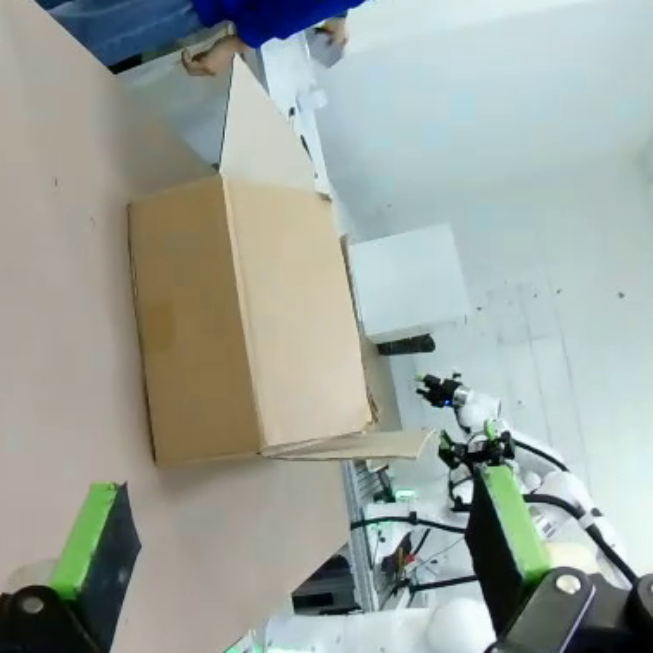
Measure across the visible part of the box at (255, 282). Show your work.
Real size ≈ 20.2 cm
Endpoints: (139, 327), (339, 250)
Size in pixels = √((339 - 139)² + (327 - 250)²) = 214 px
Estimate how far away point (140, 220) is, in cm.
57.5
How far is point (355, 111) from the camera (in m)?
2.44
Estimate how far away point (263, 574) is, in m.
0.70
